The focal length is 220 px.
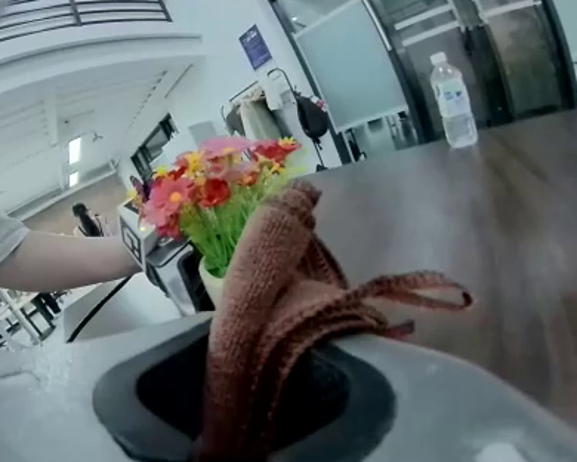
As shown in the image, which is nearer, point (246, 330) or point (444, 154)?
point (246, 330)

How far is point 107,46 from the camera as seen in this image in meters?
1.341

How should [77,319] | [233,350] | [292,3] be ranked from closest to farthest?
1. [233,350]
2. [77,319]
3. [292,3]

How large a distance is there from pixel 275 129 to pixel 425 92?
1.560 m

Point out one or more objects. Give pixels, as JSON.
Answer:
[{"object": "water bottle", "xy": [451, 99]}, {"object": "brown cloth", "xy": [275, 249]}, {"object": "rail", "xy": [68, 11]}]

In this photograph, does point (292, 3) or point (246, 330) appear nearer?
point (246, 330)

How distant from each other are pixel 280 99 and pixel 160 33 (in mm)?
1669

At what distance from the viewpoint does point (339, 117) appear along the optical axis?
2.413m

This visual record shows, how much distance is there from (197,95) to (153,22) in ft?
3.902

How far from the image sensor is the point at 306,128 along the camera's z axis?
1.971 meters

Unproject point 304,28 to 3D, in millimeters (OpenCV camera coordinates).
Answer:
(266, -2227, 1949)

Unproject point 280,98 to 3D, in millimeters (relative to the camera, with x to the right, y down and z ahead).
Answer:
(-48, -1339, 2046)

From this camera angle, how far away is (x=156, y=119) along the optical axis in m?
3.553

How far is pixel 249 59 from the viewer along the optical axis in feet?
6.874

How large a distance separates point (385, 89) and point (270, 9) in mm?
1555

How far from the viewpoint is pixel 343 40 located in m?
1.868

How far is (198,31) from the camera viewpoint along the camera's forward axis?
2089mm

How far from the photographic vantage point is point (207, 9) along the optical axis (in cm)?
186.0
